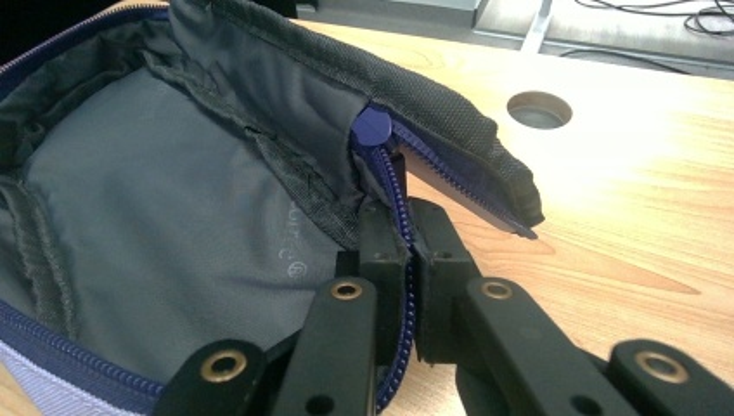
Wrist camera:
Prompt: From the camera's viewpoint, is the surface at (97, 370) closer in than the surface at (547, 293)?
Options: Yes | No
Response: Yes

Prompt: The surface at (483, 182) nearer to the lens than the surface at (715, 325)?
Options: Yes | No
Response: Yes

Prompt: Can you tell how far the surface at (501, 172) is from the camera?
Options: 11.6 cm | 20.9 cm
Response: 11.6 cm

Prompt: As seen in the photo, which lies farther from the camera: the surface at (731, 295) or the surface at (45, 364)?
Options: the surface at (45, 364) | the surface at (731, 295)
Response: the surface at (731, 295)

